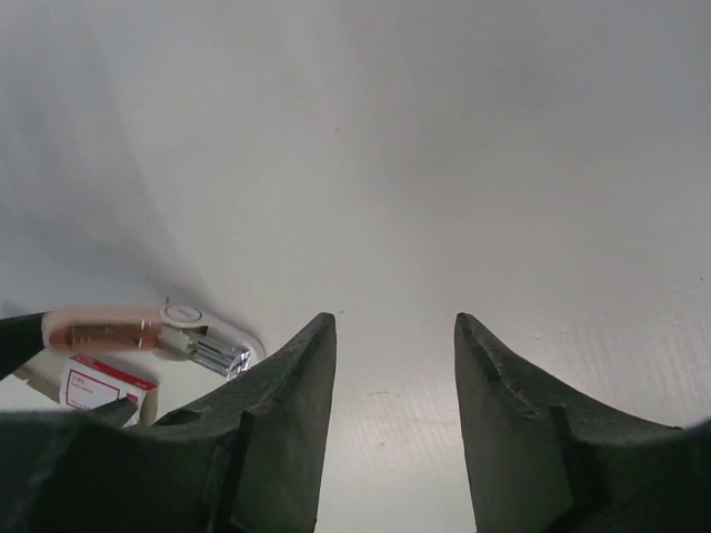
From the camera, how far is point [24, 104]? approx. 32.8 cm
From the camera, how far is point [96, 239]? approx. 32.3 cm
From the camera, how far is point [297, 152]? approx. 25.6 cm
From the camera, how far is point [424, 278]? approx. 24.0 cm
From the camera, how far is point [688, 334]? approx. 19.6 cm
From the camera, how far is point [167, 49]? approx. 27.8 cm
